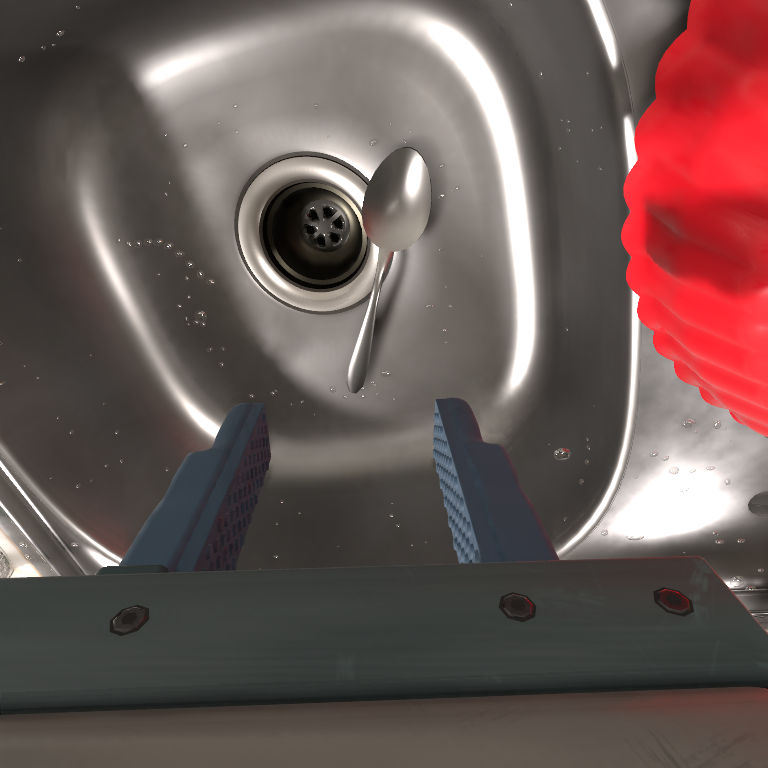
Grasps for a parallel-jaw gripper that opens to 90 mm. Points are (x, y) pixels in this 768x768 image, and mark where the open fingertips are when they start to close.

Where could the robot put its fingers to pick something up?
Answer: [[355, 281], [399, 288]]

